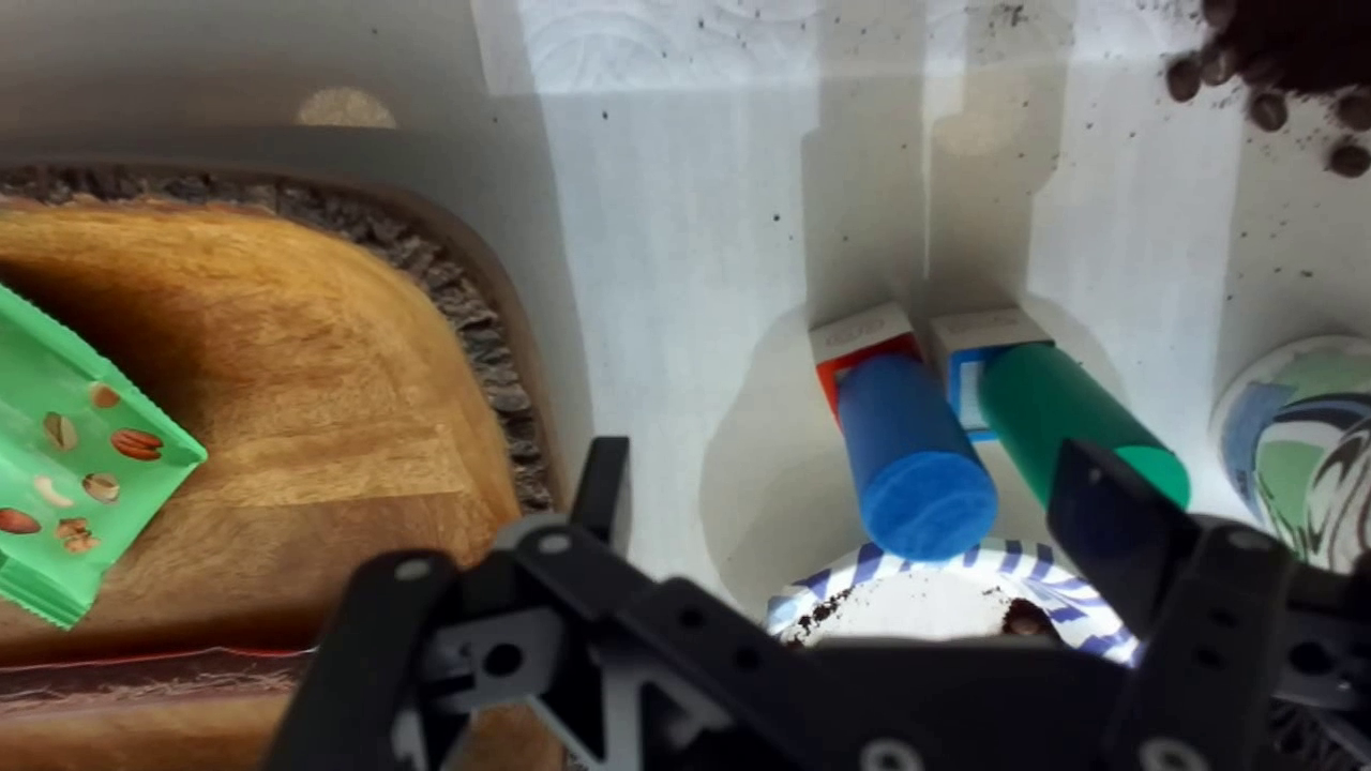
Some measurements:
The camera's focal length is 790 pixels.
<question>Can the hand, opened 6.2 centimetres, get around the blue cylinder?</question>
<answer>yes</answer>
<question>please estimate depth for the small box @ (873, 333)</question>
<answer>22.8 centimetres</answer>
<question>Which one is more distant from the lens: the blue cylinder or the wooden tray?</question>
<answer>the wooden tray</answer>
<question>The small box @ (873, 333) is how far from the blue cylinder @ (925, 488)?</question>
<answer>6.8 centimetres</answer>
